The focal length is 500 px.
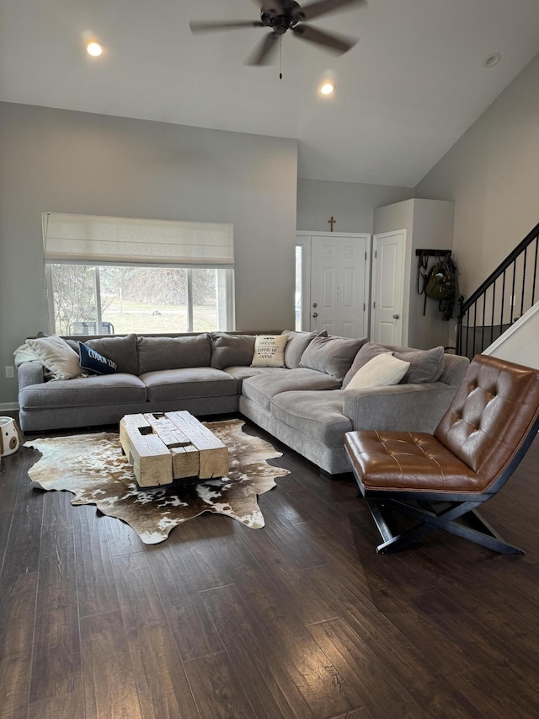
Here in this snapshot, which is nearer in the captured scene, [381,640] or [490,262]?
[381,640]

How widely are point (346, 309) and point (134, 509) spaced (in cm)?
534

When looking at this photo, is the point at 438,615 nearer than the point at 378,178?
Yes

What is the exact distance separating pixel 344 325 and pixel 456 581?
561 centimetres

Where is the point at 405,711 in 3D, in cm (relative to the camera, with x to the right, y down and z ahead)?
(40, 104, 148)

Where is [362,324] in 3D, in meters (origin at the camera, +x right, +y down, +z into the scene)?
(1.43, -0.54, 7.73)

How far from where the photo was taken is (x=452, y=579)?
85.6 inches

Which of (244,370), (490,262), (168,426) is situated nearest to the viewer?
(168,426)

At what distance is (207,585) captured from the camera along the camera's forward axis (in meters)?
2.14

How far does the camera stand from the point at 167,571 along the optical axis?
2.24 m

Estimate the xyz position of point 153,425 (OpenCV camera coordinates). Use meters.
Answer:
(-0.82, 0.46, 3.54)

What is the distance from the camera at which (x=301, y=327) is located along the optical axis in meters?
7.29

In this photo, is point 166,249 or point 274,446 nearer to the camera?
point 274,446

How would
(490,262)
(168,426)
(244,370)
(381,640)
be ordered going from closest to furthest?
(381,640), (168,426), (244,370), (490,262)

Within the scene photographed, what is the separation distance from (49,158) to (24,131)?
33 centimetres

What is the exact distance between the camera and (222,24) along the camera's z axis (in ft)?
11.8

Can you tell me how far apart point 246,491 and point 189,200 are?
12.6 feet

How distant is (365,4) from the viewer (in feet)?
11.0

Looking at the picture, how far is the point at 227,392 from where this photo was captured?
16.1ft

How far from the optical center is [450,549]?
2428 mm

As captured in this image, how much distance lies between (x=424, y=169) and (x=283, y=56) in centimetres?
325

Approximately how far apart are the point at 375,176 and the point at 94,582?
6688 millimetres

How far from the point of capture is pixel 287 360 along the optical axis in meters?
5.35
